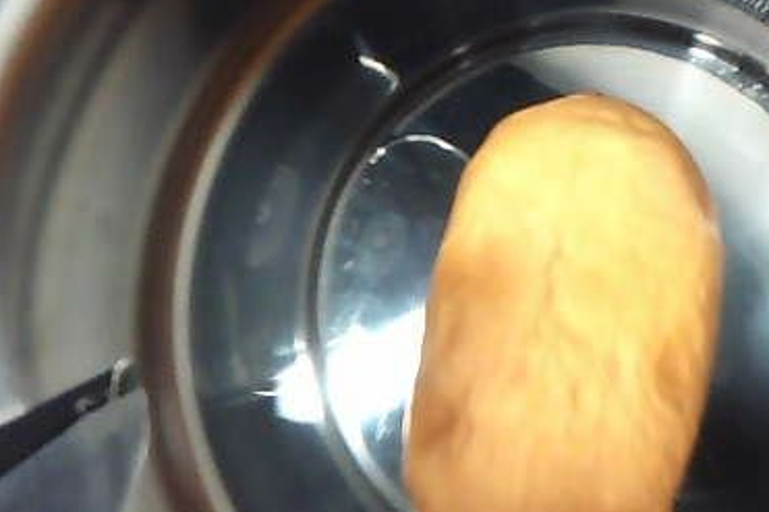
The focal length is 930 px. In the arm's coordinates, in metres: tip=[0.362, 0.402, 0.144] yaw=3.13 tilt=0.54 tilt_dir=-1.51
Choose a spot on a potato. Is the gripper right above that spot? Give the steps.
Potato: pixel (568, 357)
Going straight down, the gripper lands at: (480, 386)
Gap right in the image ~ 0.015 m
Gap up in the image ~ 0.005 m
Image right, in the arm's axes = (cos(yaw), sin(yaw)) = (cos(3.13), sin(3.13)) = (-1.000, 0.012)
Image up, in the arm's axes = (-sin(yaw), cos(yaw)) = (-0.012, -1.000)
Move = gap right * image right + gap up * image up = 0.015 * (-1.000, 0.012) + 0.005 * (-0.012, -1.000) = (-0.015, -0.005) m
Target = tip + move = (0.362, 0.402) + (-0.015, -0.005) = (0.347, 0.397) m
Length of the move = sqrt((-0.015)**2 + (-0.005)**2) = 0.016 m
Lined up (within 0.02 m)? 0.016 < 0.02, so yes
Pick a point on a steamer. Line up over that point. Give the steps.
Steamer: pixel (69, 23)
Going straight down, the gripper lands at: (480, 386)
Gap right in the image ~ -0.062 m
Gap up in the image ~ 0.054 m
Image right, in the arm's axes = (cos(yaw), sin(yaw)) = (cos(3.13), sin(3.13)) = (-1.000, 0.012)
Image up, in the arm's axes = (-sin(yaw), cos(yaw)) = (-0.012, -1.000)
Move = gap right * image right + gap up * image up = -0.062 * (-1.000, 0.012) + 0.054 * (-0.012, -1.000) = (0.061, -0.055) m
Target = tip + move = (0.362, 0.402) + (0.061, -0.055) = (0.423, 0.347) m
Length of the move = sqrt(0.061**2 + (-0.055)**2) = 0.082 m
Lined up already (within 0.02 m)? 0.082 >= 0.02, so no
